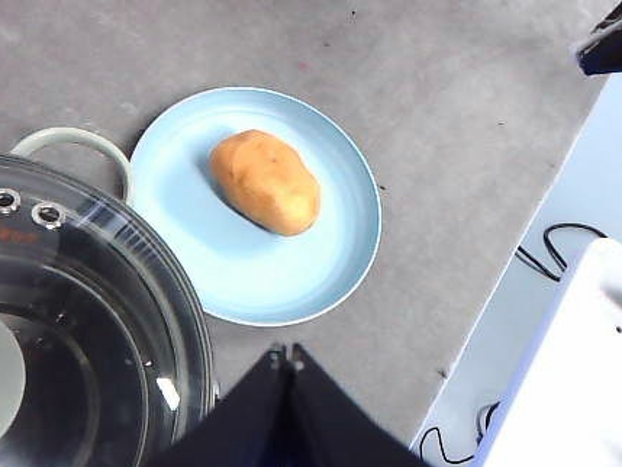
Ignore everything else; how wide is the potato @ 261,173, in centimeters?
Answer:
I'd estimate 6.2 cm.
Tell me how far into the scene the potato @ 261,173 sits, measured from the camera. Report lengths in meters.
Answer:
0.479 m from the camera.
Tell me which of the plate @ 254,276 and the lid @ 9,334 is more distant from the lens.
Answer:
I'd go with the plate.
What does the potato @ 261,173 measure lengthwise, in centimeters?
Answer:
9.1 cm or so.
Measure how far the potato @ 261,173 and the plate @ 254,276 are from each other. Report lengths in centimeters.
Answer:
It comes to 8.0 cm.
